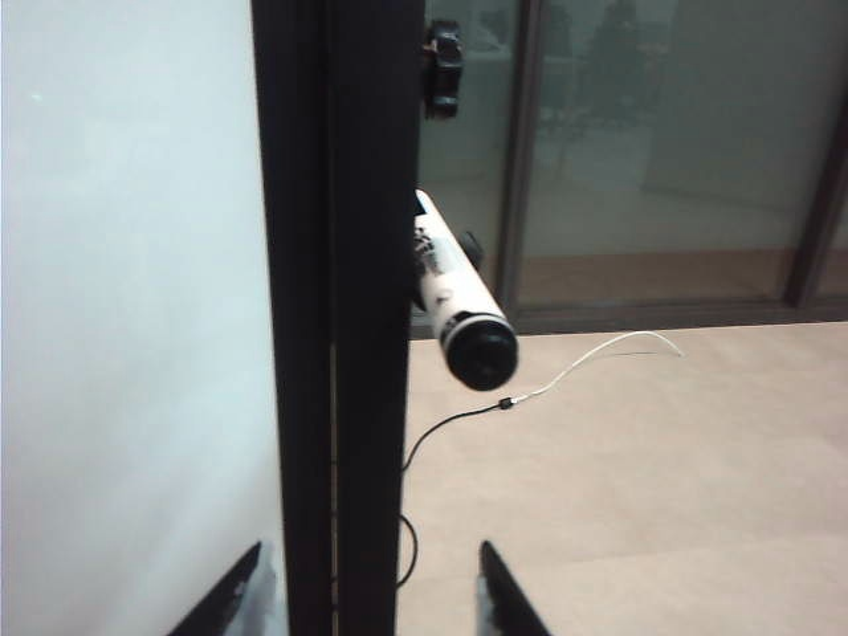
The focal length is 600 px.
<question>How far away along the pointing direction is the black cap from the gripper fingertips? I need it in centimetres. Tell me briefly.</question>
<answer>Close to 3.7 centimetres.</answer>
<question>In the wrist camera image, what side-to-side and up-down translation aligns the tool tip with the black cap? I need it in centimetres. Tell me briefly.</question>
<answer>Approximately 1.8 centimetres to the right and 1.3 centimetres up.</answer>
